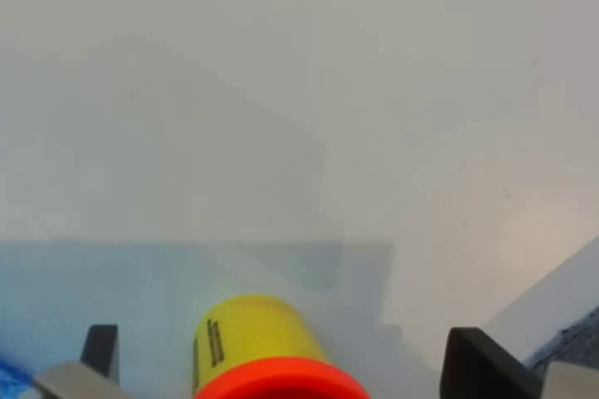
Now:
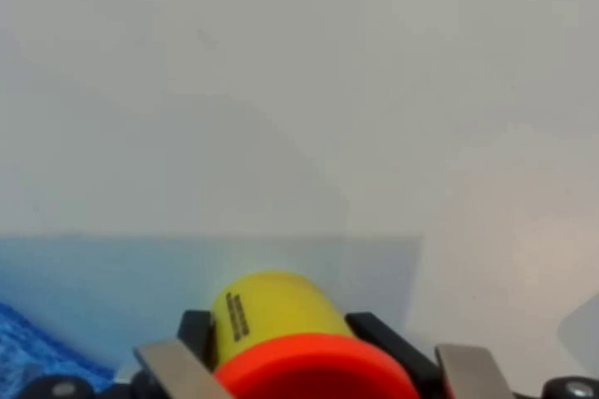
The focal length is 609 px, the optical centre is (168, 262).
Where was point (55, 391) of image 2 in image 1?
on the gripper
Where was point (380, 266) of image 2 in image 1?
[303, 293]
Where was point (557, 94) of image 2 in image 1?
[449, 140]
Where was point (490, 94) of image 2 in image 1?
[389, 141]
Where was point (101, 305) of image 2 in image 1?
[52, 333]
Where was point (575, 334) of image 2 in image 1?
hidden
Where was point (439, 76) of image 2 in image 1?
[343, 126]
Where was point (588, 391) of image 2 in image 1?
on the gripper
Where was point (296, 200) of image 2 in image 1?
[223, 236]
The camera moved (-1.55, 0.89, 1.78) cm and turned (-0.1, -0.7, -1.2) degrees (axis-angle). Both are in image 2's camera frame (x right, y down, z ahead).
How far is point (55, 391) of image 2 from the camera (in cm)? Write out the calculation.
Match in image 1: it moves with the camera, so can't triangulate
Depth by eye ≈ 11.2 cm
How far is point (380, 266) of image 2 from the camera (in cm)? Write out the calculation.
Match in image 1: (303, 293)
Lens distortion: small
With the camera's turn undone = (303, 293) rotated by (0.1, 0.7, 1.2) degrees = (310, 295)
Shift in x = 310 - 380 = -70 px
Pixels from centre = 310 - 168 = 142 px
Depth = (focal length × move right - pixels from centre × move ahead) / shift = (609 × (-1.55) - 142 × 1.78) / (-70) = (-943.95 - 252.76) / (-70) = -1196.71 / (-70) = 17.1 cm
